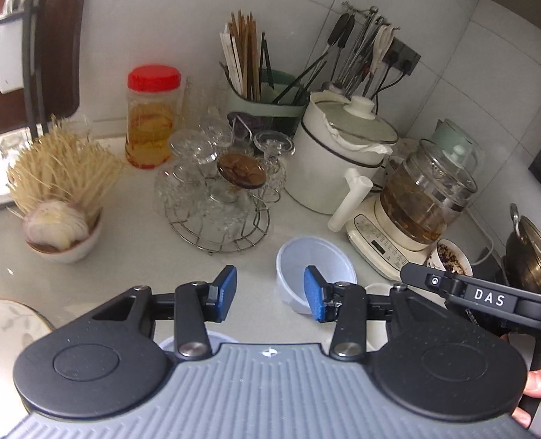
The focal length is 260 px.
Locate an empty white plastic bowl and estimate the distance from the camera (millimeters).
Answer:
[317, 257], 387 millimeters

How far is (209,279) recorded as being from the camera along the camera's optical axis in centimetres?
33.5

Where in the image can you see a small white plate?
[377,290]

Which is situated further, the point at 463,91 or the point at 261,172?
the point at 463,91

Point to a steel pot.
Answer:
(527, 257)

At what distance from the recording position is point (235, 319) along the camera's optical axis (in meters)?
0.31

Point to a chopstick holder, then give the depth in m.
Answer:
(258, 103), 0.427 m

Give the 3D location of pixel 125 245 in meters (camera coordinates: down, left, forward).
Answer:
(0.037, 0.199, 0.320)

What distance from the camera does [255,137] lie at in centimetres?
35.8

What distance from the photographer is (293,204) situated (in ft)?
1.61

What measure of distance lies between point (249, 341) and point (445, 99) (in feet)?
3.40

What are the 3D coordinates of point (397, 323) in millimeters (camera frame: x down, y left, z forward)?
(34, -41, 73)

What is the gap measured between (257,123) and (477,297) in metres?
0.36

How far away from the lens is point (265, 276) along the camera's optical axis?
366 millimetres

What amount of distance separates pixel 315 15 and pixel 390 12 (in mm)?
245

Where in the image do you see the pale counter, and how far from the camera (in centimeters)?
(131, 243), 32.7 centimeters

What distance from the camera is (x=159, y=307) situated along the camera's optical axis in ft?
0.31

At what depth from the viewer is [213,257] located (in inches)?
14.15

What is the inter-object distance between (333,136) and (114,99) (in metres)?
0.40

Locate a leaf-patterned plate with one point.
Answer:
(12, 327)

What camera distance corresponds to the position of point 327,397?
0.04 m

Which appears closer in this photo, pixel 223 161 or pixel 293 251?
pixel 223 161

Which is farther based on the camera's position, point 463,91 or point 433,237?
point 463,91
